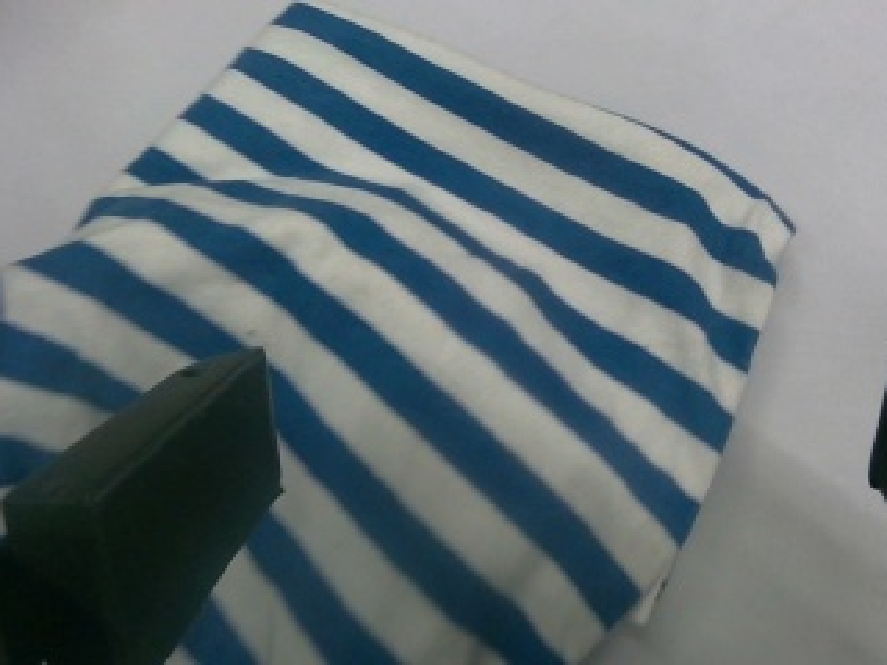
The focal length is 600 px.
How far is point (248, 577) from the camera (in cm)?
10.6
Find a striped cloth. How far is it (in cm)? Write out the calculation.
Location: (486, 320)
Opposite edges: (46, 250), (696, 507)
Apparent span = √((696 - 46)² + (507 - 250)²) = 699 px
True span ≈ 13.0 cm
Distance from the camera = focal length × true span / apparent span = 600 × 13.0 / 699 = 11.2 cm
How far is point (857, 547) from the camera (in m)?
0.118
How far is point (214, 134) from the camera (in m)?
0.147
